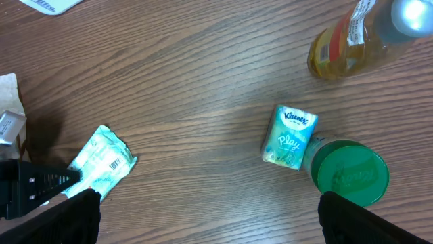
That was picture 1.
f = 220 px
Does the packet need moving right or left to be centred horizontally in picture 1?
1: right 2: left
1
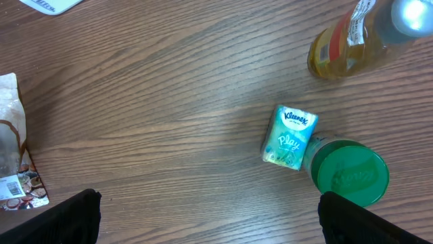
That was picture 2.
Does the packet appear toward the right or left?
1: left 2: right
2
